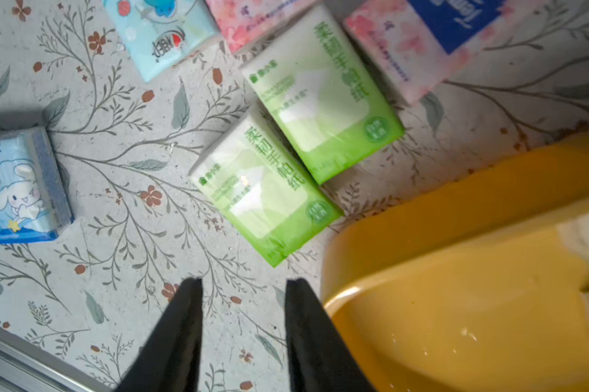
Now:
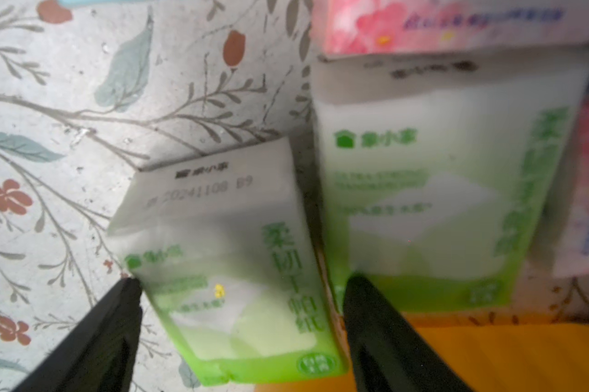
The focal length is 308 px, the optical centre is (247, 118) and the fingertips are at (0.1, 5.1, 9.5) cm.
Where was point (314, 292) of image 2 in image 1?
[286, 159]
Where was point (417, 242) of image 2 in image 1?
[317, 113]
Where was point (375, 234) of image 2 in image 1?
[296, 118]
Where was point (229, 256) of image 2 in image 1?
[239, 156]
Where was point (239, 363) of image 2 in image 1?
[278, 230]
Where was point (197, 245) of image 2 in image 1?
[224, 158]
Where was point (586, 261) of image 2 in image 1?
[412, 83]
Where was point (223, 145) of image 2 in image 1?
[231, 123]
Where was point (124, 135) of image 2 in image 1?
[189, 139]
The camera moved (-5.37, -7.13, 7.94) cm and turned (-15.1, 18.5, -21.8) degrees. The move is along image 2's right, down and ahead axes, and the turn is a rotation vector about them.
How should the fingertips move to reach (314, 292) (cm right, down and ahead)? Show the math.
Same point in image 1: (286, 159)
Lens distortion: small
Corrected for the turn = (286, 159) rotated by (15.1, -18.5, 21.8) degrees = (185, 71)
Shift in y = 71 - 292 = -221 px
Pixels from centre = 71 - 118 = -47 px
Depth = (focal length · move down - pixels from centre · move ahead) / shift = (308 · (-7.13) - (-47) · 7.94) / (-221) = (-2196.04 - (-373.18)) / (-221) = -1822.86 / (-221) = 8.2 cm
Right of the camera ≈ 1.8 cm
Down from the camera ≈ 4.4 cm
From the fingertips = (right, down, depth) - fingertips = (1.8, 4.4, 8.2) - (0.1, 5.1, 9.5) = (1.7, -0.7, -1.3) cm
Between the fingers? maybe
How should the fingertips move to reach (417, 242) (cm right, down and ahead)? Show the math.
Same point in image 1: (317, 113)
Lens distortion: small
Corrected for the turn = (317, 113) rotated by (15.1, -18.5, 21.8) degrees = (231, 40)
Shift in y = 40 - 242 = -202 px
Pixels from centre = 40 - 118 = -78 px
Depth = (focal length · move down - pixels from centre · move ahead) / shift = (308 · (-7.13) - (-78) · 7.94) / (-202) = (-2196.04 - (-619.32)) / (-202) = -1576.72 / (-202) = 7.8 cm
Right of the camera ≈ 4.3 cm
Down from the camera ≈ 2.9 cm
From the fingertips = (right, down, depth) - fingertips = (4.3, 2.9, 7.8) - (0.1, 5.1, 9.5) = (4.2, -2.2, -1.7) cm
Between the fingers? no
